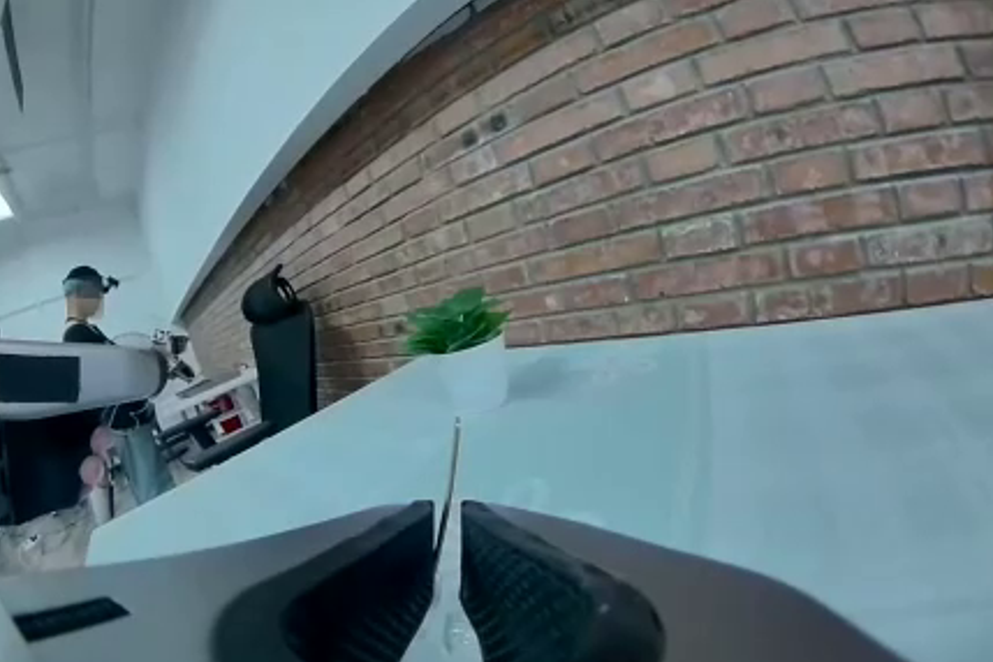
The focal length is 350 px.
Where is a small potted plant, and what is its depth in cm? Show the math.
Location: (461, 327)
Edges: (458, 292), (458, 410)
Size in pixels = 410 - 292 = 118 px
True size ≈ 16.6 cm
Depth = focal length × true size / size in pixels = 350 × 16.6 / 118 = 49.2 cm
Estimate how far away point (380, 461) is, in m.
0.418
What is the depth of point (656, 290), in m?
0.518
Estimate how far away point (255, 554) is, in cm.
7.1
